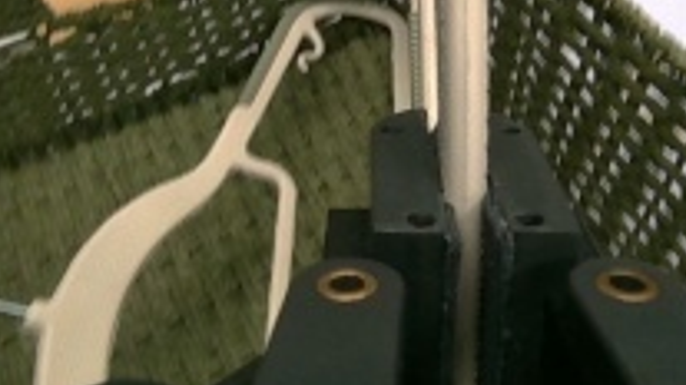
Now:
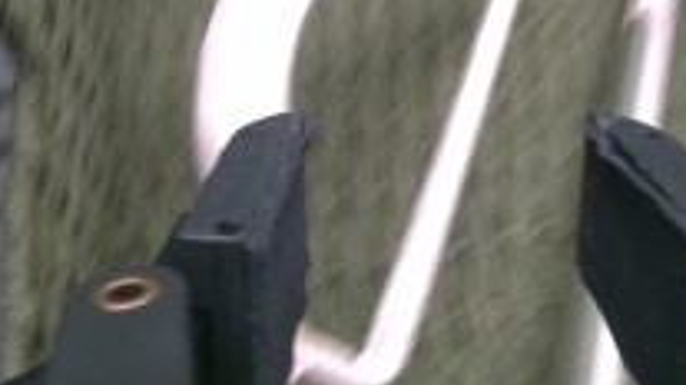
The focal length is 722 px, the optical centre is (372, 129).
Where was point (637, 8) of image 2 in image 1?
hidden
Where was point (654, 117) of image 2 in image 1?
hidden
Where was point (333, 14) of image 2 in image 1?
[146, 278]
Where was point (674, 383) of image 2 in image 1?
on the gripper
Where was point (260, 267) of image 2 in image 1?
on the gripper
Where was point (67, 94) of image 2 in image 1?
out of view
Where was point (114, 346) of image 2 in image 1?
on the gripper
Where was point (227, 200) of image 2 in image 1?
on the gripper
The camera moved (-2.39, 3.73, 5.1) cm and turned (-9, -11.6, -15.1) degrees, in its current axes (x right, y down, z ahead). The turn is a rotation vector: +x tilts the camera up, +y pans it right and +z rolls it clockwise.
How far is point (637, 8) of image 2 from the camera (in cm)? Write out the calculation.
In image 1: hidden, so can't triangulate
Depth ≈ 26.2 cm
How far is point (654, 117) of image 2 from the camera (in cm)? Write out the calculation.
In image 1: hidden, so can't triangulate
Depth ≈ 24.2 cm
